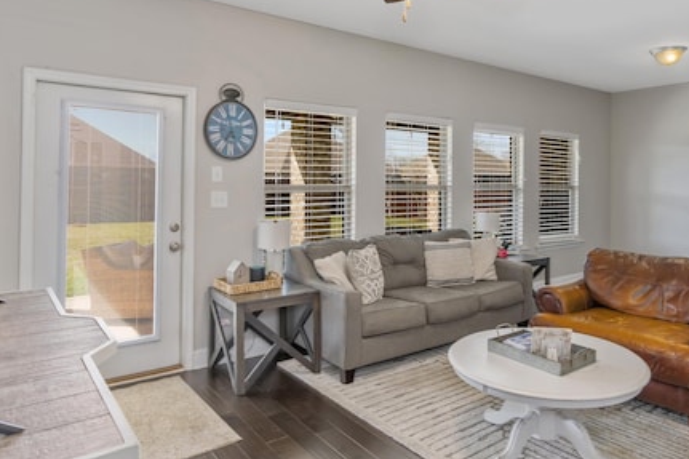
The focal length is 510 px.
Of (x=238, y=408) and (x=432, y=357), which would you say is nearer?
(x=238, y=408)

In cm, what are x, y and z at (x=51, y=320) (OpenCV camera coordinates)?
(-97, 30, 187)

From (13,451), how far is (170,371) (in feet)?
9.98

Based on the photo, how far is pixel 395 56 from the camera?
4739 mm

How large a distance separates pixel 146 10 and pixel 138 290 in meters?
1.93

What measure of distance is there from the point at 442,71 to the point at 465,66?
1.27 feet

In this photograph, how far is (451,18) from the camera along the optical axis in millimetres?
3929

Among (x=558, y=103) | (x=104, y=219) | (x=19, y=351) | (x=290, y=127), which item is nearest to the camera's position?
(x=19, y=351)

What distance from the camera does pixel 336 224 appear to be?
4.60 m

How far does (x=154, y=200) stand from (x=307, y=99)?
1.44m

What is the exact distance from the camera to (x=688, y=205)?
5.98 m

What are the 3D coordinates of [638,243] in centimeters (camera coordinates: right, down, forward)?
(410, 21, 664)

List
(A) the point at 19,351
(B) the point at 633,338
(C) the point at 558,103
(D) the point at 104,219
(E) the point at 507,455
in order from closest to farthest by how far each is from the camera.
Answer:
(A) the point at 19,351, (E) the point at 507,455, (B) the point at 633,338, (D) the point at 104,219, (C) the point at 558,103

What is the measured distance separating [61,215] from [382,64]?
9.35 ft

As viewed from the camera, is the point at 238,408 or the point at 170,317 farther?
the point at 170,317

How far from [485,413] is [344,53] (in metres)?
3.13

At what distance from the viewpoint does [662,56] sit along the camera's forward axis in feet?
14.1

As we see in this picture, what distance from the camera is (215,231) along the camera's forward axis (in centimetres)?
394

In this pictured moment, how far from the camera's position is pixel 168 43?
3663 millimetres

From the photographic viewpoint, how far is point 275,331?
13.5 ft

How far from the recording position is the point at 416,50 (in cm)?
487

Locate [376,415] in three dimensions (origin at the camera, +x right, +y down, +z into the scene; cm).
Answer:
(20, 108, 306)
